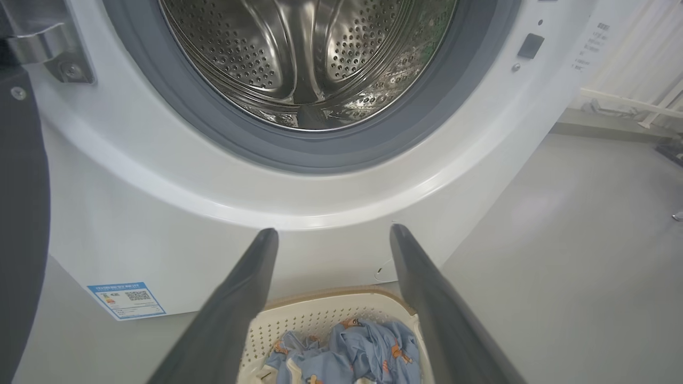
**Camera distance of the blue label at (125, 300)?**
363 mm

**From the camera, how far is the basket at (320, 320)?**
412 mm

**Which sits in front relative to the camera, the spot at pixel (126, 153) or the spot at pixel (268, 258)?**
the spot at pixel (268, 258)

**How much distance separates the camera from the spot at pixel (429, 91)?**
306 mm

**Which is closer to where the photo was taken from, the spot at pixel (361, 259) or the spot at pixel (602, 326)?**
the spot at pixel (361, 259)

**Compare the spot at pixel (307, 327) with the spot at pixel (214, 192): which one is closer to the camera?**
the spot at pixel (214, 192)

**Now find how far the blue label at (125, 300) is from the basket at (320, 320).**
281 mm

